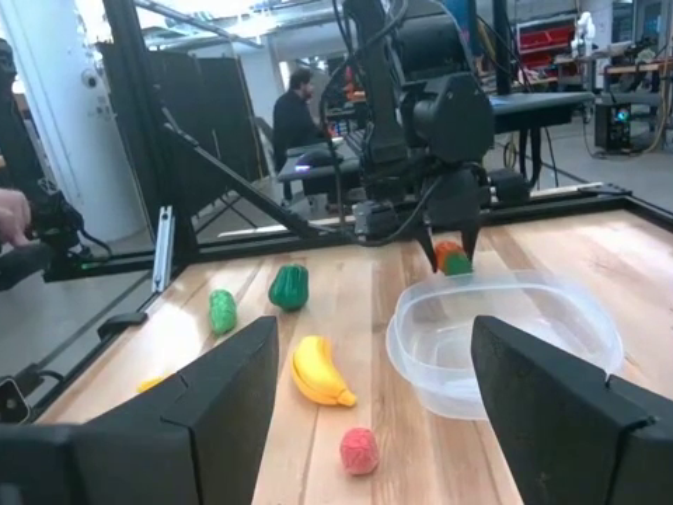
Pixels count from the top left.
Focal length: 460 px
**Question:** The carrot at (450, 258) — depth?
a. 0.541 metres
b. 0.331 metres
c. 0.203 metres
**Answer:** a. 0.541 metres

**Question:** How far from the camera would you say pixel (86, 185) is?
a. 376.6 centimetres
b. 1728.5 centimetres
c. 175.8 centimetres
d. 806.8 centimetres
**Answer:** a. 376.6 centimetres

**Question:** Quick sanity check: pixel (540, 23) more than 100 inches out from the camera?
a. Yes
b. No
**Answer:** a. Yes

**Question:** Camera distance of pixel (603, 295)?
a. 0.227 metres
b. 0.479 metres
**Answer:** b. 0.479 metres

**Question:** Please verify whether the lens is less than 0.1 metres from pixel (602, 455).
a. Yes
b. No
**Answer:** a. Yes

